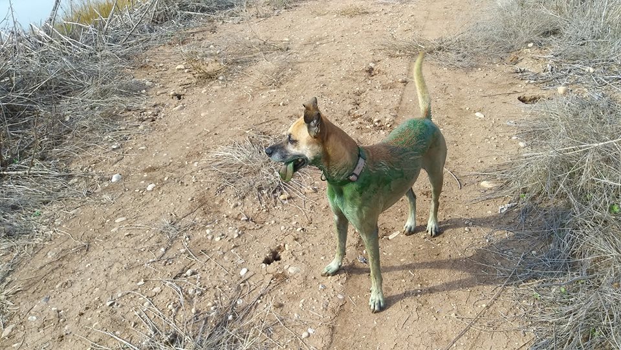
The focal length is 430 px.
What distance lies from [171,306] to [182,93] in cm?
390

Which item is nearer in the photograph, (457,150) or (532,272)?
(532,272)

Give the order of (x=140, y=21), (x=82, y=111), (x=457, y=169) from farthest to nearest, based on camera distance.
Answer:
1. (x=140, y=21)
2. (x=82, y=111)
3. (x=457, y=169)

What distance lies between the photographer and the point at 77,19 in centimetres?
827

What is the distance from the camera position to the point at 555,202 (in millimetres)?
3908

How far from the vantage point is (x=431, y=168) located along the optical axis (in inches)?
132

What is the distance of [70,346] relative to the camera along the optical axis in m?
3.09

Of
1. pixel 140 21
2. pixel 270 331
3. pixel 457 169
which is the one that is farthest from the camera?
pixel 140 21

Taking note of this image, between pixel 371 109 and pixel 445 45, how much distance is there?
233cm

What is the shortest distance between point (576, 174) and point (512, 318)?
5.06ft

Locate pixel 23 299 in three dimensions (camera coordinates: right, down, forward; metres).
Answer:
(-2.30, 1.00, 3.43)

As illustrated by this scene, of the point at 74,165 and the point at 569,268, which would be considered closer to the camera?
the point at 569,268

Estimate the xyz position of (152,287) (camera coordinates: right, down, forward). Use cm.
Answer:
(-129, 92, 350)

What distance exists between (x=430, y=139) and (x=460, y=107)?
9.34 ft

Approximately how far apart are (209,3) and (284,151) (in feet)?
26.0

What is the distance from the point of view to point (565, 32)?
21.4ft

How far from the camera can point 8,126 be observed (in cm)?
530

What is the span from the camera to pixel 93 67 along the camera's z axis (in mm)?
6527

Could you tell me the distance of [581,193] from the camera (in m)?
3.76

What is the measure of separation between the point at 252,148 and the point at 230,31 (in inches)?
172

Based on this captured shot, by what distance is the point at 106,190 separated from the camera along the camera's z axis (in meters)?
4.60

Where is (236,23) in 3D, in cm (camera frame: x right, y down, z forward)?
(-152, -310, 879)

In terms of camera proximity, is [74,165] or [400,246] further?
[74,165]
